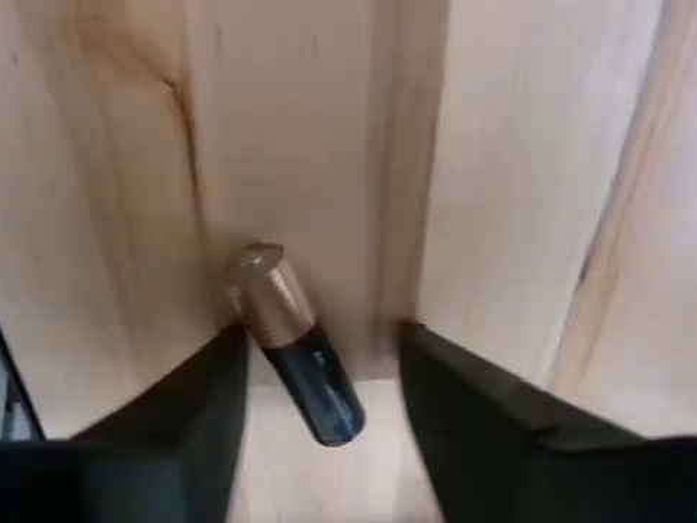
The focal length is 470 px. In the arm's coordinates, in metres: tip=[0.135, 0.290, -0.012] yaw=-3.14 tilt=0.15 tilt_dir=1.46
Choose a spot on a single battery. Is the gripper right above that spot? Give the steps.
Single battery: pixel (298, 346)
Where the gripper would land: (330, 343)
Error right in the image ≈ -0.007 m
Error up in the image ≈ 0.011 m
Image right, in the arm's axes = (cos(yaw), sin(yaw)) = (cos(-3.14), sin(-3.14)) = (-1.000, -0.002)
Image up, in the arm's axes = (-sin(yaw), cos(yaw)) = (0.002, -1.000)
Move = error right × image right + error up × image up = -0.007 × (-1.000, -0.002) + 0.011 × (0.002, -1.000) = (0.007, -0.011) m
Goal = tip + move = (0.135, 0.290) + (0.007, -0.011) = (0.142, 0.279) m
Distance to move = √(0.007² + (-0.011)²) = 0.013 m
Lined up (within 0.02 m)? 0.013 < 0.02, so yes
